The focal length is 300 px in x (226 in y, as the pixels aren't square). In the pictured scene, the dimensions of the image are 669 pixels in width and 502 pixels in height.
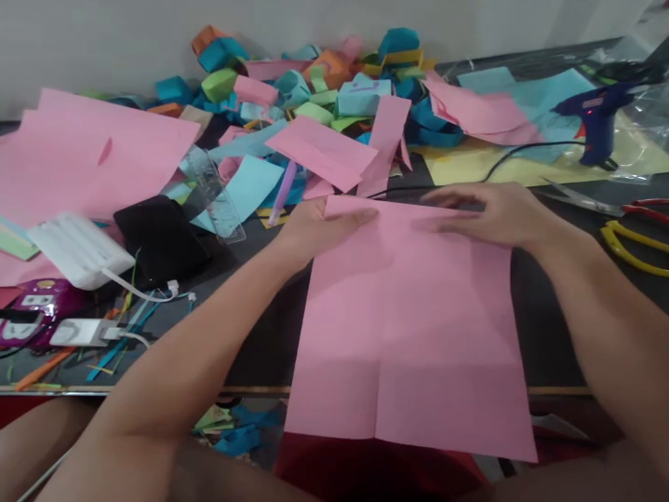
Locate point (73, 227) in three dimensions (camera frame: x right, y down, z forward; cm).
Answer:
(-32.6, -3.8, 36.4)

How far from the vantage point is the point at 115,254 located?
0.33 meters

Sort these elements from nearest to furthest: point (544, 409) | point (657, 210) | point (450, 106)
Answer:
1. point (657, 210)
2. point (450, 106)
3. point (544, 409)

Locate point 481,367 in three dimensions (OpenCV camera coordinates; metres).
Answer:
(0.136, 0.143, 0.267)

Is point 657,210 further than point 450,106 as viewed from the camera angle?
No

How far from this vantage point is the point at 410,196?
0.40m

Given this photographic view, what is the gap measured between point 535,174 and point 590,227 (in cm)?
11.4

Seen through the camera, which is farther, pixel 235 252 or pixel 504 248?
pixel 235 252

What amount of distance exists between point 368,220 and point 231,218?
0.20m

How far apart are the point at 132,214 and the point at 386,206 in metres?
0.33

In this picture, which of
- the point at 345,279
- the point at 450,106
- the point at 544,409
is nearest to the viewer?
the point at 345,279

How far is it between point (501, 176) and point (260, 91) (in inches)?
13.94

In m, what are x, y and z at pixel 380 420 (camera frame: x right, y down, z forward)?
(0.041, 0.199, 0.247)

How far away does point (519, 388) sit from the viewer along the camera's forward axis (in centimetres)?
25.5

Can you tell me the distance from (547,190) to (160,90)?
0.62 metres

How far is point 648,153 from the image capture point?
40.9cm

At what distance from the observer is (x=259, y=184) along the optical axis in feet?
1.35

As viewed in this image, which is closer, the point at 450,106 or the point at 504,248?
the point at 504,248

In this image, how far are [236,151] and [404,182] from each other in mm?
244

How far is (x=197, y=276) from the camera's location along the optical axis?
1.146 ft

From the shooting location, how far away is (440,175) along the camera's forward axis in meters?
0.42

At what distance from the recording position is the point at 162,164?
44.6 centimetres

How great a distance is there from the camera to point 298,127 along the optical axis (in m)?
0.41
